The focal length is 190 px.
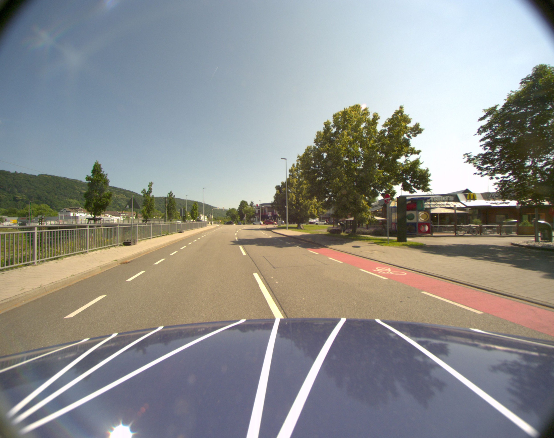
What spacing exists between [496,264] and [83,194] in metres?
20.3

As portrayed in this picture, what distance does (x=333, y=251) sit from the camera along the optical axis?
10.4m

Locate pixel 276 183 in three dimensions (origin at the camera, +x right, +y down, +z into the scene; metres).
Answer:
(-0.31, -6.95, 35.76)

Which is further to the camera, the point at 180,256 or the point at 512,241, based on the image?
the point at 512,241

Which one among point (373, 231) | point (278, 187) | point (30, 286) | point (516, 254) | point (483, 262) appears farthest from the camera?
point (278, 187)

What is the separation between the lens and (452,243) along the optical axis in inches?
573

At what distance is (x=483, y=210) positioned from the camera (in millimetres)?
27526

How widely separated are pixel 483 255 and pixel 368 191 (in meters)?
7.22

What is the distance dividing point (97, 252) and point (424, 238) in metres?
24.4

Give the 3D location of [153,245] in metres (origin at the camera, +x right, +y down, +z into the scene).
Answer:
(-8.08, 1.58, 12.58)

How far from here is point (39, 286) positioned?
4958 millimetres

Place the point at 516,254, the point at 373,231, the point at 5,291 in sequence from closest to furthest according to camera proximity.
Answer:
the point at 5,291 < the point at 516,254 < the point at 373,231

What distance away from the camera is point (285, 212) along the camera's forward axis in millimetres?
34270

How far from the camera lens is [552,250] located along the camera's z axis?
10.7m

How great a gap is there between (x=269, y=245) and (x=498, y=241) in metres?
18.3

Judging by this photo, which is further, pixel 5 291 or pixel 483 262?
pixel 483 262

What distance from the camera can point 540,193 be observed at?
10.2 metres

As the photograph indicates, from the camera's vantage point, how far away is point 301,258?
8491 millimetres

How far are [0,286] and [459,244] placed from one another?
851 inches

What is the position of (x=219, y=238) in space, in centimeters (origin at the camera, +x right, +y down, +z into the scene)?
(-542, 158, 1802)

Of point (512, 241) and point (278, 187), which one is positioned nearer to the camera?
point (512, 241)

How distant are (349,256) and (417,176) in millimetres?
9165

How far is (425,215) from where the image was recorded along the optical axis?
64.7ft
